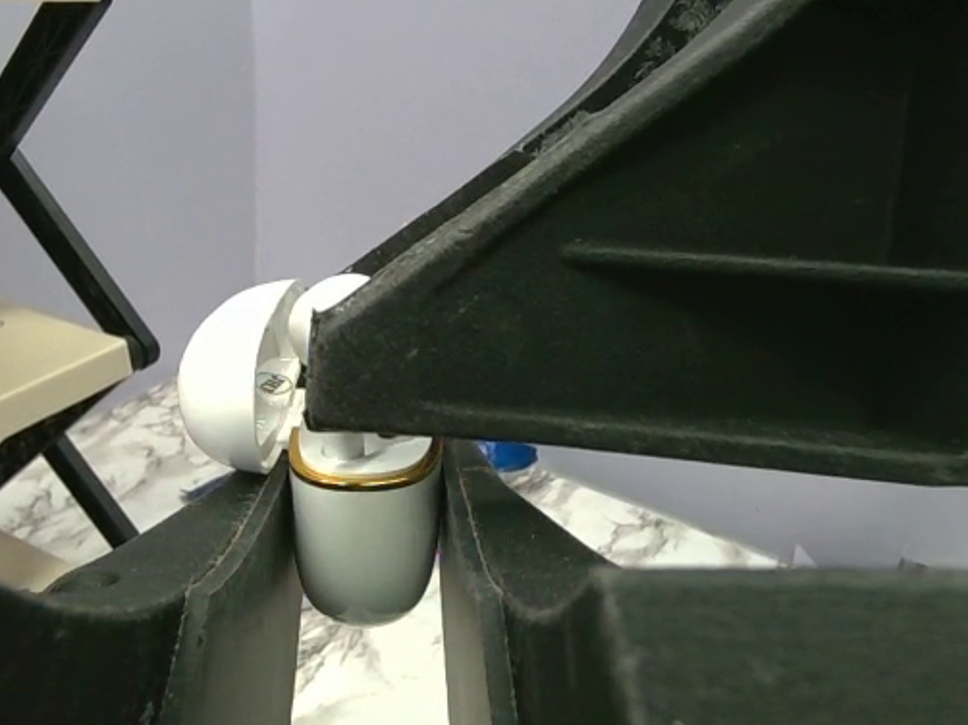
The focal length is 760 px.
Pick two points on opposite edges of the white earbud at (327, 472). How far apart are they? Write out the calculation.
Real size ≈ 5.4 cm
Opposite edges: (249, 289), (391, 620)
Apparent size = √((391 - 249)² + (620 - 289)²) = 360 px
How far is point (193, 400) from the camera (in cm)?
10.5
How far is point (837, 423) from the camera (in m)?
0.10
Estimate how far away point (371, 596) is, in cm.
10.7
